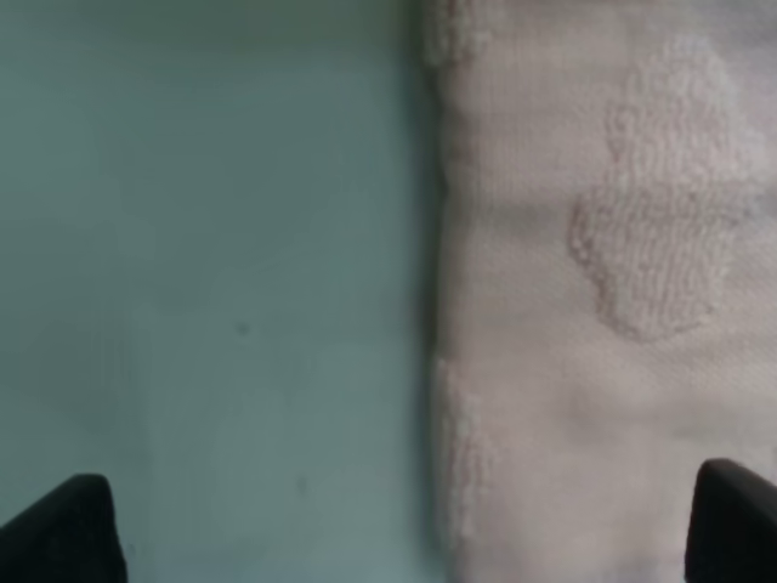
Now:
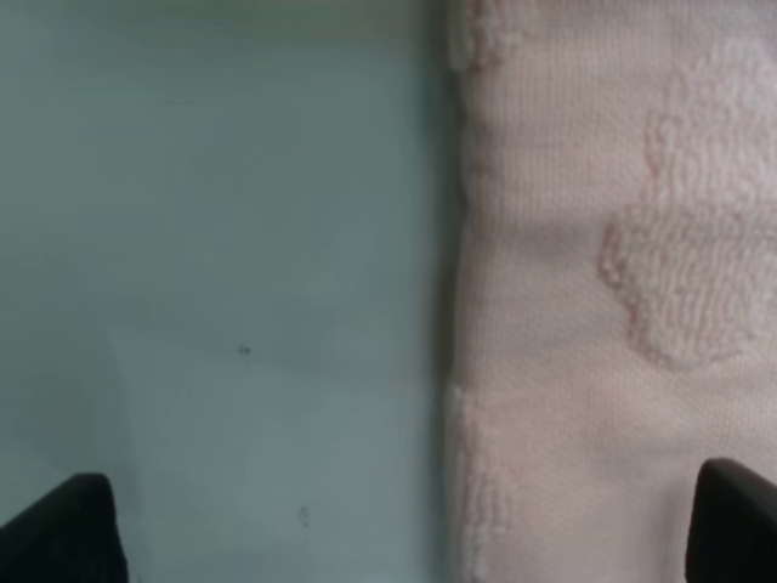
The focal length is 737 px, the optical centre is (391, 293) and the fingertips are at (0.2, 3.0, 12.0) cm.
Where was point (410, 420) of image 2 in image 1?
[398, 393]
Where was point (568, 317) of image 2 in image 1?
[542, 292]
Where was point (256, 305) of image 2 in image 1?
[255, 287]
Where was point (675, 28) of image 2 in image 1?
[630, 27]
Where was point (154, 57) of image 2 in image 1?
[157, 55]
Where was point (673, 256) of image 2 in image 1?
[635, 234]
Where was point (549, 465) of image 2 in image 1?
[527, 431]
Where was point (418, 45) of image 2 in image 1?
[397, 43]
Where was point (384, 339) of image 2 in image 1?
[372, 317]
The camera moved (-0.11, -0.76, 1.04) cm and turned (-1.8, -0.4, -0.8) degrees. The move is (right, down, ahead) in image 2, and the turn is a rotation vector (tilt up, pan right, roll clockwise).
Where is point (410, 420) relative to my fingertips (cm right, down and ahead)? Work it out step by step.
Match in image 1: (398, 393)
Lens distortion: small
Without the rotation = (398, 393) rotated by (1.8, 0.4, 0.8) degrees = (402, 370)
Disparity in y = 370 - 420 = -50 px
Pixels from centre = 370 - 293 = 77 px
Depth = (focal length × move down - pixels from centre × move ahead) / disparity = (737 × (-0.76) - 77 × 1.04) / (-50) = (-560.12 - 80.08) / (-50) = -640.2 / (-50) = 12.8 cm
Right of the camera = (x - centre x) × depth / focal length = (410 - 391) × 12.8 / 737 = 0.3 cm
Down from the camera = (y - centre y) × depth / focal length = (420 - 293) × 12.8 / 737 = 2.2 cm
From the fingertips = (right, down, depth) - fingertips = (0.3, 2.2, 12.8) - (0.2, 3.0, 12.0) = (0.1, -0.8, 0.8) cm
Is that point where the fingertips would close? maybe
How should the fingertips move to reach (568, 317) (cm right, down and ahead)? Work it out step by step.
Match in image 1: (542, 292)
Lens distortion: small
Without the rotation = (542, 292) rotated by (1.8, 0.4, 0.8) degrees = (548, 271)
Disparity in y = 271 - 317 = -46 px
Pixels from centre = 271 - 293 = -22 px
Depth = (focal length × move down - pixels from centre × move ahead) / disparity = (737 × (-0.76) - (-22) × 1.04) / (-46) = (-560.12 - (-22.88)) / (-46) = -537.24 / (-46) = 11.7 cm
Right of the camera = (x - centre x) × depth / focal length = (568 - 391) × 11.7 / 737 = 2.8 cm
Down from the camera = (y - centre y) × depth / focal length = (317 - 293) × 11.7 / 737 = 0.4 cm
From the fingertips = (right, down, depth) - fingertips = (2.8, 0.4, 11.7) - (0.2, 3.0, 12.0) = (2.6, -2.6, -0.3) cm
Is that point where the fingertips would close? no
